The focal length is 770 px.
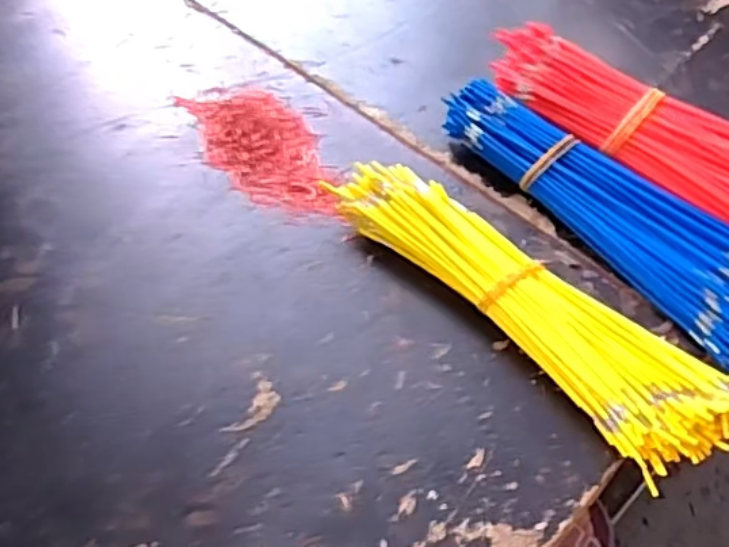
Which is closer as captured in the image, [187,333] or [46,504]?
[46,504]

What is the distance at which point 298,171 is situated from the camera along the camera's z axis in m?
0.518

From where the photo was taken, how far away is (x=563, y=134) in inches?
19.06

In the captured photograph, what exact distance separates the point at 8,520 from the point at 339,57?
373mm

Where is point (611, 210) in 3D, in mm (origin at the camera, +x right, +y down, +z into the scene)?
(152, -39, 459)

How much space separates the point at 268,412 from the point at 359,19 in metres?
0.343

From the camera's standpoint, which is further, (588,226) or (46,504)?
(588,226)

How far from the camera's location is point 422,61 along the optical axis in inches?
22.78

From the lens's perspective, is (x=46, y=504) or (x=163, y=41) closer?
(x=46, y=504)

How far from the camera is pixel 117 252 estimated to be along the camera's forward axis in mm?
505

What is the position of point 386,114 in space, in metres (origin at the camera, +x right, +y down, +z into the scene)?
(0.017, -0.110, 0.542)

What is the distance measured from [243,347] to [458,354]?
122mm

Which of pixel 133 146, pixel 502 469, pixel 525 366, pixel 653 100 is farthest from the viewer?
pixel 133 146

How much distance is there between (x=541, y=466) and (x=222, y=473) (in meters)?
0.163

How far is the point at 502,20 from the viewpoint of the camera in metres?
0.606

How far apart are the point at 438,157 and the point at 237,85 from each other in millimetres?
160

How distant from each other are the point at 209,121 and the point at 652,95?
0.300m

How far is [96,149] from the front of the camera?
55.6 cm

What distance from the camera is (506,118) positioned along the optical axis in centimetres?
49.9

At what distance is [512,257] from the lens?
0.433 m

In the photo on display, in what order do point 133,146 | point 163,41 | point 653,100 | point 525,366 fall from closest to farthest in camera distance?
point 525,366 → point 653,100 → point 133,146 → point 163,41

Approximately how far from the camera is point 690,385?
1.236 feet

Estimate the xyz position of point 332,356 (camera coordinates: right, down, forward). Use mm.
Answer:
(-17, 47, 431)
